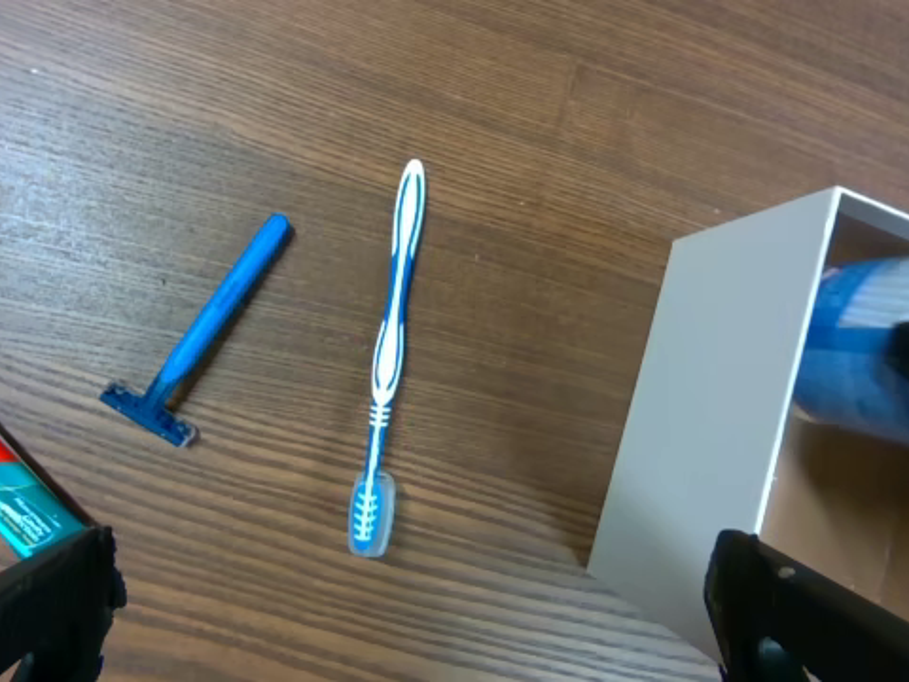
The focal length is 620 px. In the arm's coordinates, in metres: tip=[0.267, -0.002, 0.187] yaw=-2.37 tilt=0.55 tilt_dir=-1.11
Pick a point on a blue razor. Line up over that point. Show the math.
Blue razor: at (142, 408)
Where the gripper would land: (332, 438)
Error right in the image: about -0.083 m
Error up in the image: about 0.014 m
Image right, in the arm's axes = (cos(yaw), sin(yaw)) = (cos(-2.37), sin(-2.37)) = (-0.717, -0.697)
Image up, in the arm's axes = (-sin(yaw), cos(yaw)) = (0.697, -0.717)
Move = error right * image right + error up * image up = -0.083 * (-0.717, -0.697) + 0.014 * (0.697, -0.717) = (0.069, 0.048) m
Goal = tip + move = (0.267, -0.002) + (0.069, 0.048) = (0.336, 0.046) m
Length of the move = sqrt(0.069^2 + 0.048^2) = 0.084 m
Lined up to begin with (within 0.02 m)? 0.084 >= 0.02, so no
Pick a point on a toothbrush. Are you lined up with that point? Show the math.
Toothbrush: at (374, 493)
Where the gripper would land: (332, 438)
Error right in the image: about 0.017 m
Error up in the image: about -0.024 m
Image right, in the arm's axes = (cos(yaw), sin(yaw)) = (cos(-2.37), sin(-2.37)) = (-0.717, -0.697)
Image up, in the arm's axes = (-sin(yaw), cos(yaw)) = (0.697, -0.717)
Move = error right * image right + error up * image up = 0.017 * (-0.717, -0.697) + (-0.024) * (0.697, -0.717) = (-0.029, 0.005) m
Goal = tip + move = (0.267, -0.002) + (-0.029, 0.005) = (0.238, 0.003) m
Length of the move = sqrt((-0.029)^2 + 0.005^2) = 0.029 m
Lined up (within 0.02 m)? 0.029 >= 0.02, so no
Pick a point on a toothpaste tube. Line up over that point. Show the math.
Toothpaste tube: at (29, 518)
Where the gripper would land: (332, 438)
Error right in the image: about -0.126 m
Error up in the image: about -0.032 m
Image right, in the arm's axes = (cos(yaw), sin(yaw)) = (cos(-2.37), sin(-2.37)) = (-0.717, -0.697)
Image up, in the arm's axes = (-sin(yaw), cos(yaw)) = (0.697, -0.717)
Move = error right * image right + error up * image up = -0.126 * (-0.717, -0.697) + (-0.032) * (0.697, -0.717) = (0.068, 0.111) m
Goal = tip + move = (0.267, -0.002) + (0.068, 0.111) = (0.335, 0.109) m
Length of the move = sqrt(0.068^2 + 0.111^2) = 0.130 m
Lined up to begin with (within 0.02 m)? 0.130 >= 0.02, so no
